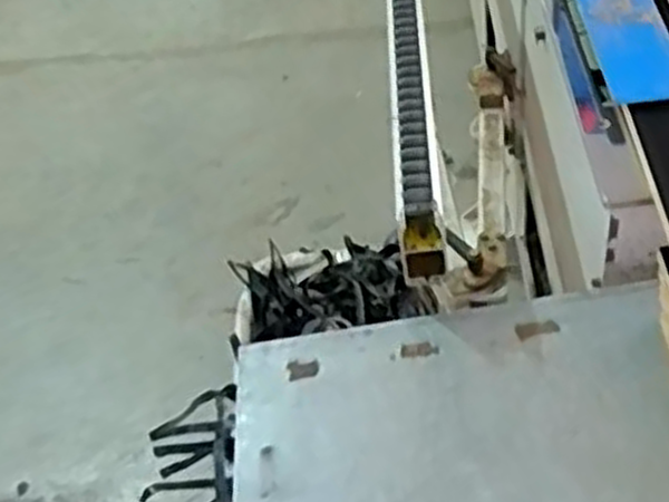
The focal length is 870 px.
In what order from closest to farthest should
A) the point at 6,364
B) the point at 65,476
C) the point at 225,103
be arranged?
the point at 65,476 < the point at 6,364 < the point at 225,103

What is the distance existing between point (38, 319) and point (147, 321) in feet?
0.713

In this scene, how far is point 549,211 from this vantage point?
120.7 cm

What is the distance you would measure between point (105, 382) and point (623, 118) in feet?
4.163

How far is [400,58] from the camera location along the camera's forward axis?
89.0cm

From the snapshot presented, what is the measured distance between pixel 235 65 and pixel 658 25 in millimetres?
1628

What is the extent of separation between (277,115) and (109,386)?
776 millimetres

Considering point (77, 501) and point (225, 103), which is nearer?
point (77, 501)

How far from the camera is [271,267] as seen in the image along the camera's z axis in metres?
1.557

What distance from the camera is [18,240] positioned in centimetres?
209.0

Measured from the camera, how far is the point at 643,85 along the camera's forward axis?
2.568 ft

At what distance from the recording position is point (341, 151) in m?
2.053

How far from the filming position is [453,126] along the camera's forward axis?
2.093 m

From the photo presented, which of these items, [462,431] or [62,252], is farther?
[62,252]

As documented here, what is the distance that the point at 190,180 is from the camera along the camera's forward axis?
2.131m

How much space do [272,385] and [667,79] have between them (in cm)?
45.5

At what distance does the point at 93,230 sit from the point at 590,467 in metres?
1.564

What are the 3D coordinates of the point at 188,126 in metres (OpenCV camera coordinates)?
(-0.351, -0.317, 2.242)

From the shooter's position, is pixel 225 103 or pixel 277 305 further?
pixel 225 103

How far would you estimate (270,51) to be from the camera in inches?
92.95

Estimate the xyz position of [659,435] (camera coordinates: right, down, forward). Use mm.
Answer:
(272, 153, 719)

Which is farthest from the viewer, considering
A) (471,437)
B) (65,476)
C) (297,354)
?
(65,476)

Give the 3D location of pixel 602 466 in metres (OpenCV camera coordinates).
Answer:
(0.217, 0.172, 0.702)
